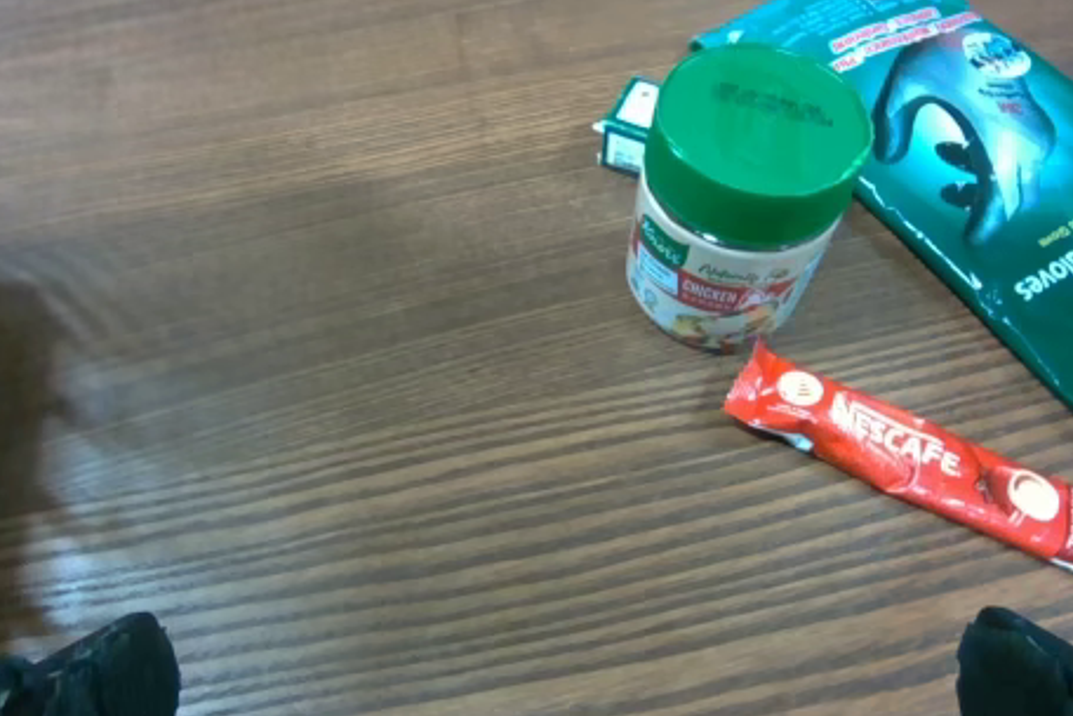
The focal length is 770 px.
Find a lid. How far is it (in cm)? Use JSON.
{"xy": [761, 137], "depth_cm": 22.3}
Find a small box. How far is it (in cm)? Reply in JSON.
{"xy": [624, 126], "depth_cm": 30.7}
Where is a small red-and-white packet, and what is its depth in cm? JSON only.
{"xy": [911, 460], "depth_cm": 25.2}
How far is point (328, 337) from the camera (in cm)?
28.1
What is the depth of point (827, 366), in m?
0.281
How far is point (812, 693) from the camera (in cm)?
22.6
